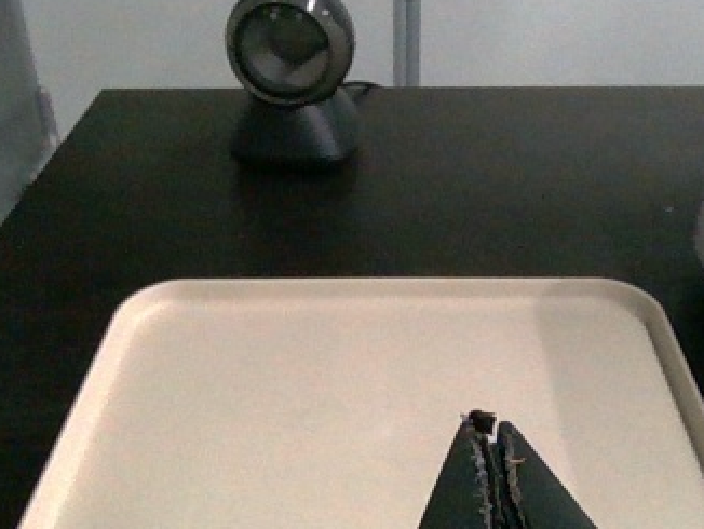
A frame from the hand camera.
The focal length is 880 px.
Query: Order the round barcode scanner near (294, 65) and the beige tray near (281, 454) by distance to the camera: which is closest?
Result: the beige tray
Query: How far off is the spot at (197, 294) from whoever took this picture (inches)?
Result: approximately 20.1 in
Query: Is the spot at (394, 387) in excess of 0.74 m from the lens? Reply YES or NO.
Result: NO
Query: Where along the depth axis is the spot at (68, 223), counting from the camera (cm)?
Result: approximately 59.3 cm
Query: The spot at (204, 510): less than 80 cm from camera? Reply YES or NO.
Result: YES
